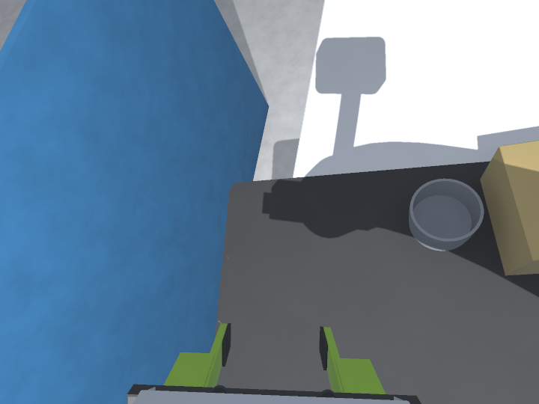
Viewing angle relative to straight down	27 degrees
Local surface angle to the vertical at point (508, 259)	0 degrees
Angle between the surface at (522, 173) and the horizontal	0 degrees
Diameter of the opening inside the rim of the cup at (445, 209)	5.4 centimeters
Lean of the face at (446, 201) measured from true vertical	90 degrees
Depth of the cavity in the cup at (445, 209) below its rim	3.4 centimeters
